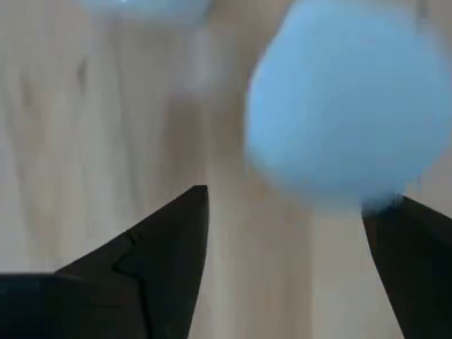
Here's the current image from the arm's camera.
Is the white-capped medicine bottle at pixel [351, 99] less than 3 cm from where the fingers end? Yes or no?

no

